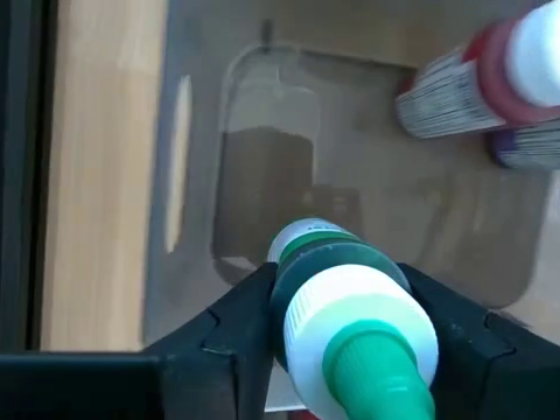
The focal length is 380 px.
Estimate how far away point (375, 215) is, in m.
0.19
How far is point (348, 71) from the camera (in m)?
0.18
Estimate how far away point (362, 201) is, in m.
0.19
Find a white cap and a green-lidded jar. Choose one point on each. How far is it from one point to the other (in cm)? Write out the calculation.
White cap: pixel (555, 81), depth ≈ 9.5 cm
Green-lidded jar: pixel (356, 342), depth ≈ 6.2 cm
Offset in the image plane ≈ 7.8 cm
Depth offset = 9.5 - 6.2 = 3.3 cm
Total distance = √(offset in the image plane² + depth offset²) = √(7.8² + 3.3²) = 8.5 cm
